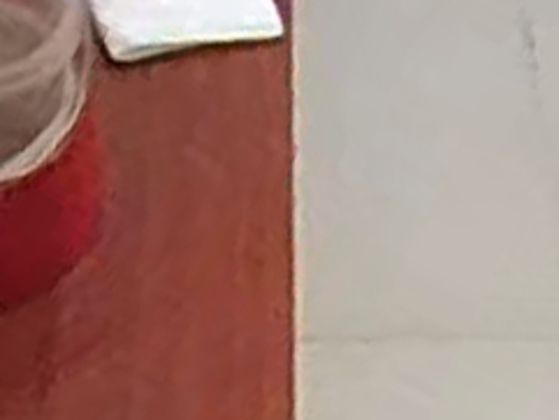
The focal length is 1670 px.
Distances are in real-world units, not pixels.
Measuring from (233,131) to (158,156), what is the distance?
0.03 m

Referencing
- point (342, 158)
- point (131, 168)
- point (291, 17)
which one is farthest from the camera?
point (342, 158)

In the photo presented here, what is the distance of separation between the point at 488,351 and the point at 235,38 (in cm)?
96.1

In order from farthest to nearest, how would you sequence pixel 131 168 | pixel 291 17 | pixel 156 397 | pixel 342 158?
pixel 342 158 > pixel 291 17 > pixel 131 168 > pixel 156 397

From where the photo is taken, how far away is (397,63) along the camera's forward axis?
2036mm

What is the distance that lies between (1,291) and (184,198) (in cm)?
6.4

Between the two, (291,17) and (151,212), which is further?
(291,17)

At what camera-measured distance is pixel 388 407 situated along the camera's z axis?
4.742 feet

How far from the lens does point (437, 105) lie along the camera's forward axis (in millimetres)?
2026

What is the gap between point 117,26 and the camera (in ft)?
1.71

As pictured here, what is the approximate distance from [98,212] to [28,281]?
1.22 inches

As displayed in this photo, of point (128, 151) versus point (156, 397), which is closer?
point (156, 397)

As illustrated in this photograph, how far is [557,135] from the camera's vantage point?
6.824ft

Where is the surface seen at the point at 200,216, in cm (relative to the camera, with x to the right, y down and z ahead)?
(-2.3, 0.2, 47.7)

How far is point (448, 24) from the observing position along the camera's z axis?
195.7 cm

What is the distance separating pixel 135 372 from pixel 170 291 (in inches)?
1.10

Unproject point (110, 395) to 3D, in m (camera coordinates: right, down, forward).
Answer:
(-0.044, 0.048, 0.436)

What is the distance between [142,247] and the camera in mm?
468

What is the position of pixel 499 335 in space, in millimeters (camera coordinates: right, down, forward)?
(189, 107, 1459)

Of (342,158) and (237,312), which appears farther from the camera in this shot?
(342,158)

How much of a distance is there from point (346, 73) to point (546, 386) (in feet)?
2.34

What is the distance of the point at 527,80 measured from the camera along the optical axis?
199.5 centimetres

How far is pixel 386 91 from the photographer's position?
205.7 cm
